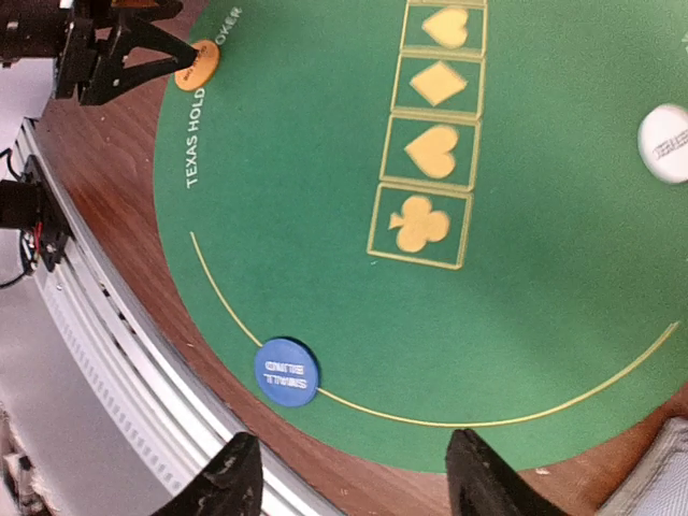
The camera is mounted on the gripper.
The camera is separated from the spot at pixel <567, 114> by 180 millimeters.
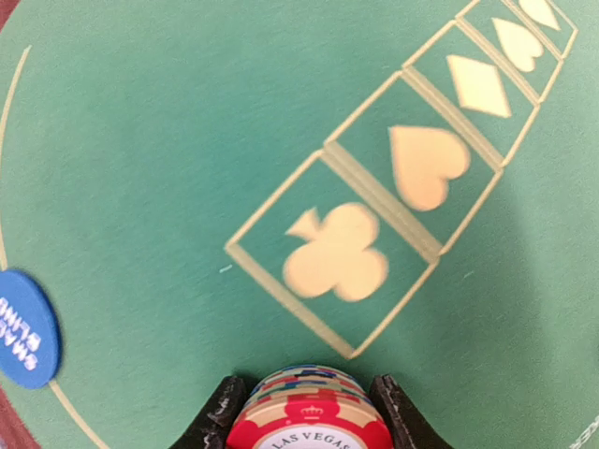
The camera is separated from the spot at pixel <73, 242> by 93 millimeters.
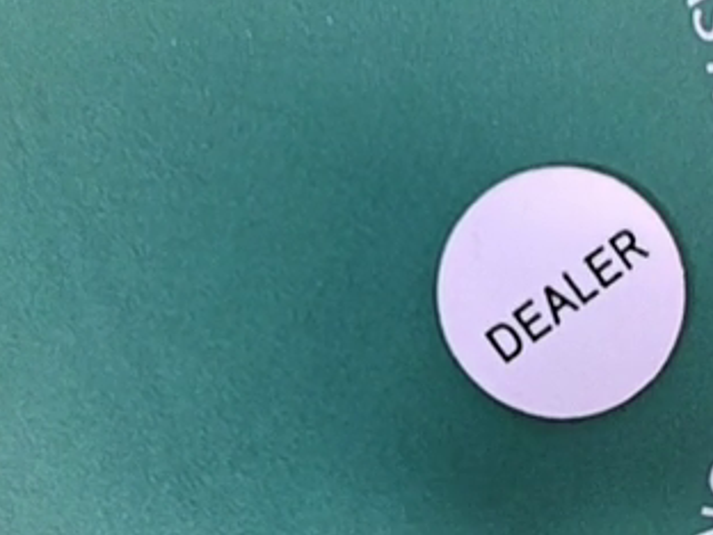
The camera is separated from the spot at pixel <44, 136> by 154 millimeters.
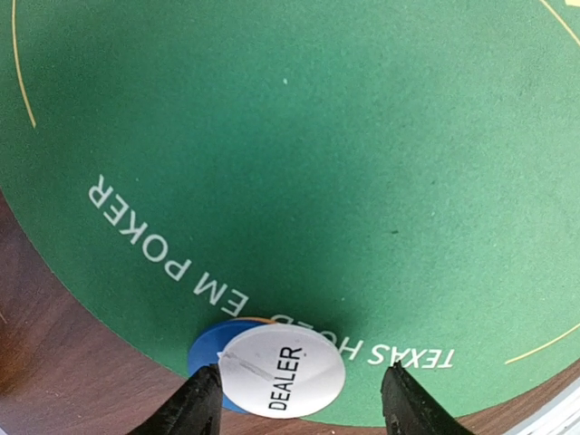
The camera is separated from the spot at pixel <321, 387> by 101 millimeters.
